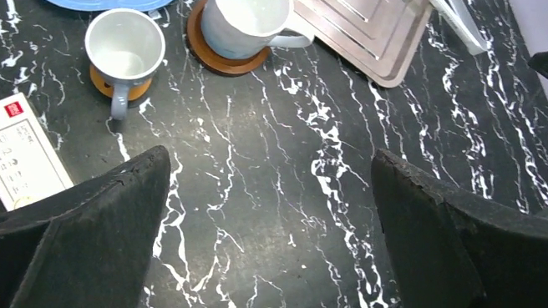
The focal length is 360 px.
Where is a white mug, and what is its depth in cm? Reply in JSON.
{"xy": [248, 12], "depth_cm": 39.3}
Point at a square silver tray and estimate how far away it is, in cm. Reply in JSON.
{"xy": [366, 23], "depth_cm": 55.9}
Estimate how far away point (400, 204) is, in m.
0.12
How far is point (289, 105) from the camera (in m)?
0.48
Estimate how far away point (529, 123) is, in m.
0.66
